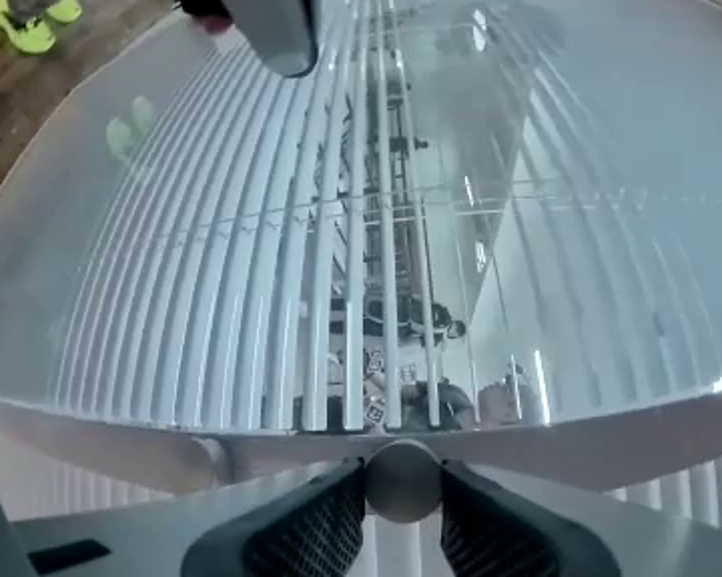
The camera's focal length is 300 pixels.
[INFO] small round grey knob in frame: true
